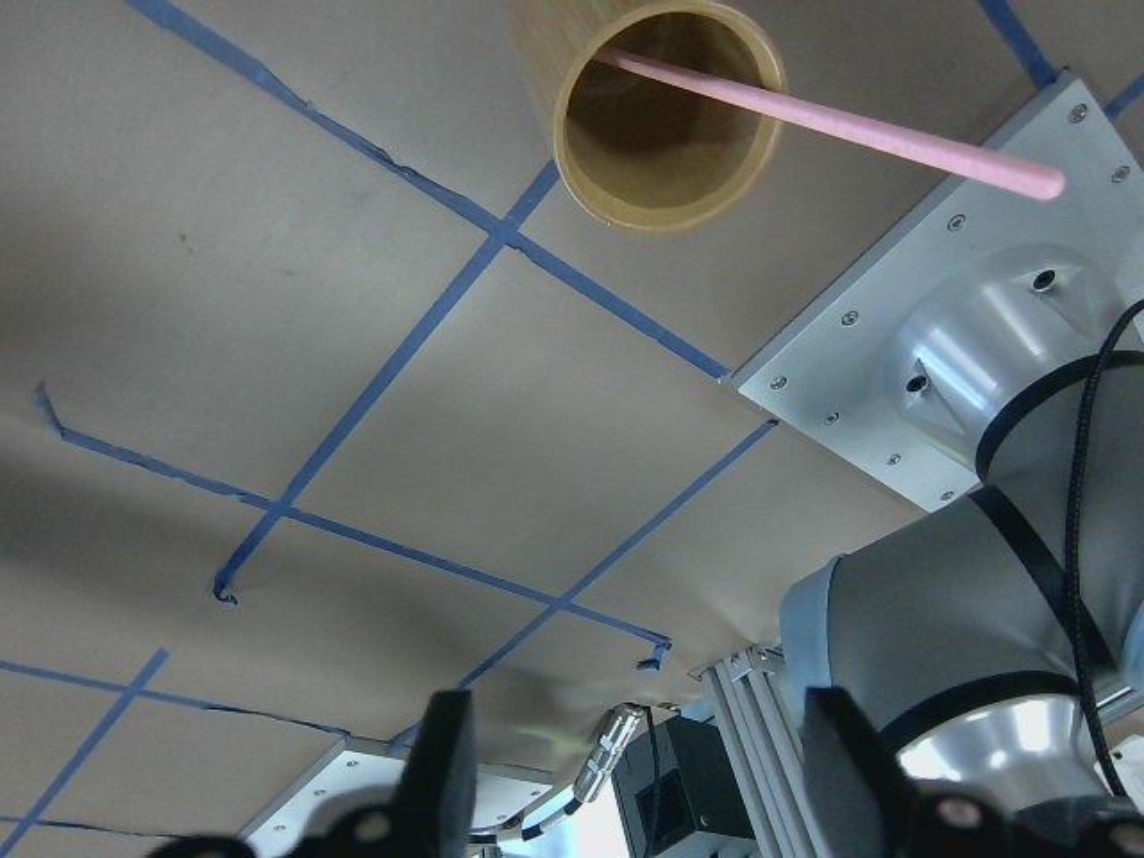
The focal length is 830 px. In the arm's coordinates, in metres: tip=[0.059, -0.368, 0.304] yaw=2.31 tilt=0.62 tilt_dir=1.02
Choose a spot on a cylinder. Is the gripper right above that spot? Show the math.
Cylinder: pixel (653, 156)
Spot straight below the gripper: (470, 137)
Error right in the image ≈ 0.066 m
Error up in the image ≈ 0.017 m, ignoring height (the point only appears below the landing spot because of the viewpoint)
Image right, in the arm's axes = (cos(yaw), sin(yaw)) = (cos(2.31), sin(2.31)) = (-0.674, 0.739)
Image up, in the arm's axes = (-sin(yaw), cos(yaw)) = (-0.739, -0.674)
Move = error right × image right + error up × image up = 0.066 × (-0.674, 0.739) + 0.017 × (-0.739, -0.674) = (-0.057, 0.037) m
New position = tip + move = (0.059, -0.368) + (-0.057, 0.037) = (0.002, -0.331) m
Distance to move = √((-0.057)² + 0.037²) = 0.068 m
Lined up (within 0.02 m)? 0.068 ≥ 0.02, so no
